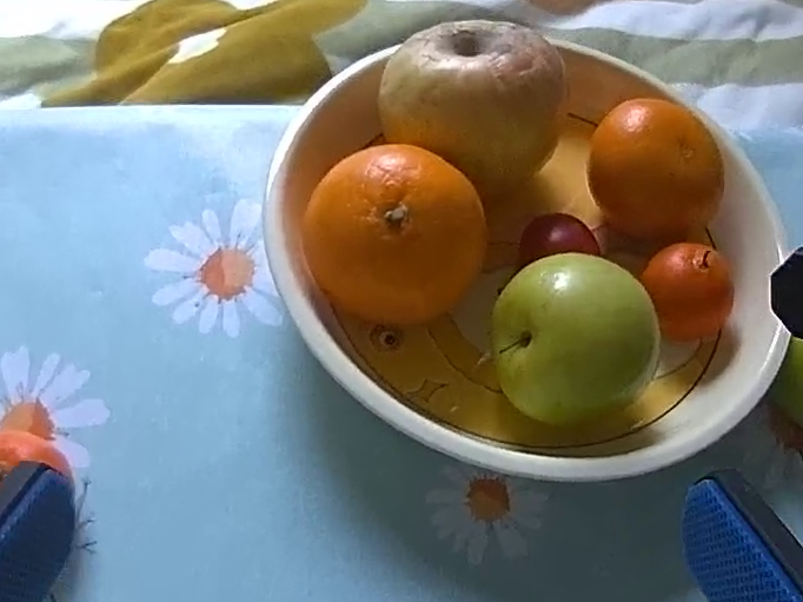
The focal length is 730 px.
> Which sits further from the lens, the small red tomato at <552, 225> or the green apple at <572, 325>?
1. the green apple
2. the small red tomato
2
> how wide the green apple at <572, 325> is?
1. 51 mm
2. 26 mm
1
